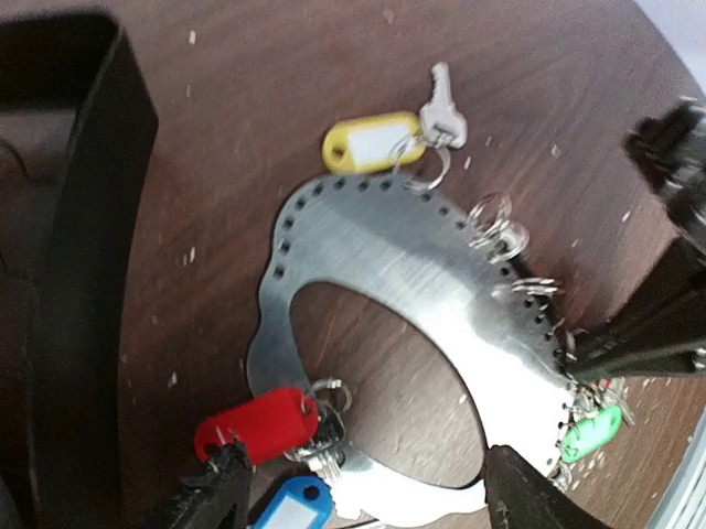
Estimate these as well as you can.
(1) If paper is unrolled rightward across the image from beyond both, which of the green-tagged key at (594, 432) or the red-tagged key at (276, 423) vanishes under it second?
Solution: The green-tagged key.
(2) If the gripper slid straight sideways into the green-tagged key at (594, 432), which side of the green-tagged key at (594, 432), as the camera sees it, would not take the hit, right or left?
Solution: Right.
